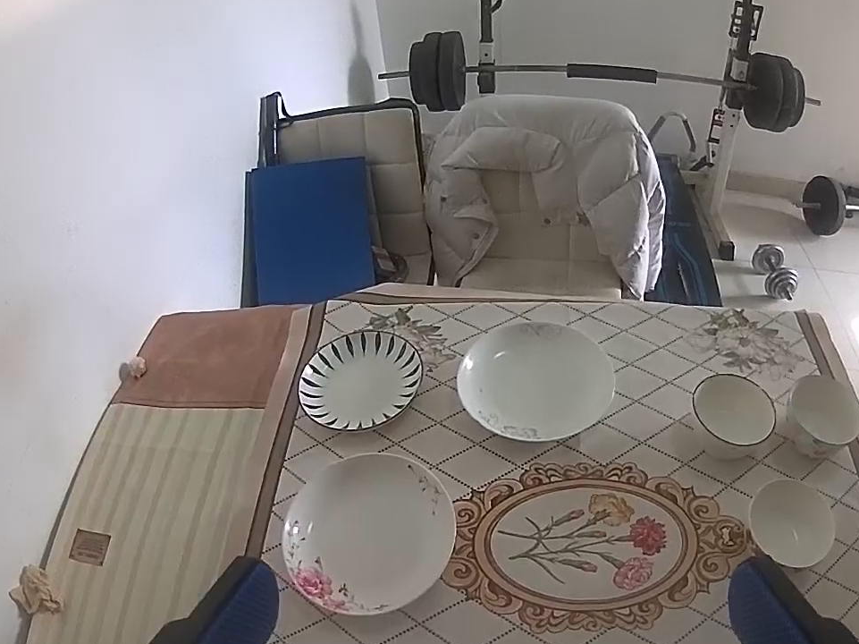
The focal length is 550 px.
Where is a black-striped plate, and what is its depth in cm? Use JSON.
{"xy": [361, 377], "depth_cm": 77.9}
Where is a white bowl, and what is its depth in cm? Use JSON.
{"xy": [371, 531], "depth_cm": 61.4}
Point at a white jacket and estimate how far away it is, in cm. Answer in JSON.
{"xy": [589, 160], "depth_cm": 118.4}
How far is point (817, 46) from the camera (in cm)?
178.3
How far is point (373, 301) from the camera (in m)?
0.878
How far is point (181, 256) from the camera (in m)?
0.942
